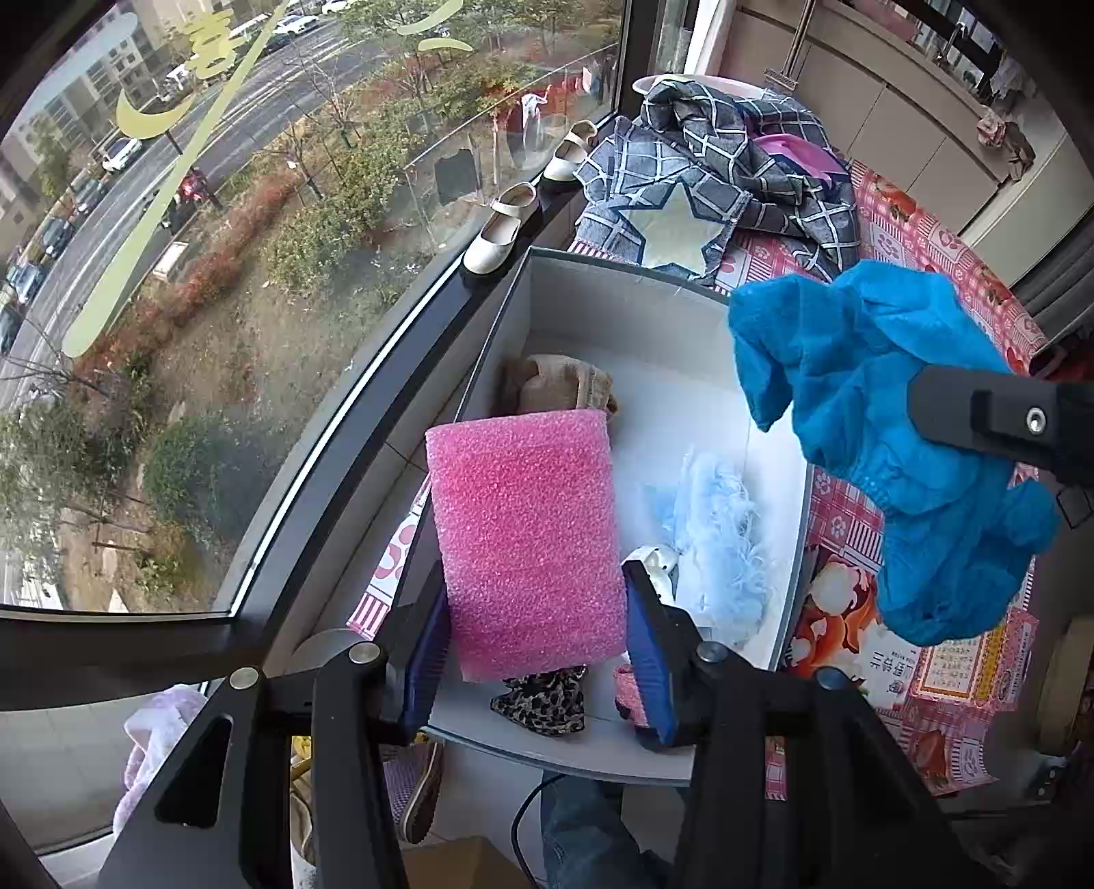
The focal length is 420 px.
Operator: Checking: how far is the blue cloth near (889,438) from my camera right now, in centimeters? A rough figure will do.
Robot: 7 cm
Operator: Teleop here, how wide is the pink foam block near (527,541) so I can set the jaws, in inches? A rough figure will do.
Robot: 2 in
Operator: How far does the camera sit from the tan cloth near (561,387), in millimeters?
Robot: 257 mm
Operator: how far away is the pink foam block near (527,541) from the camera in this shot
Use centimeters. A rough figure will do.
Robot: 10 cm
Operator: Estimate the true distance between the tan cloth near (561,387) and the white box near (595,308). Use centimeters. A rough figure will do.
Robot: 8 cm
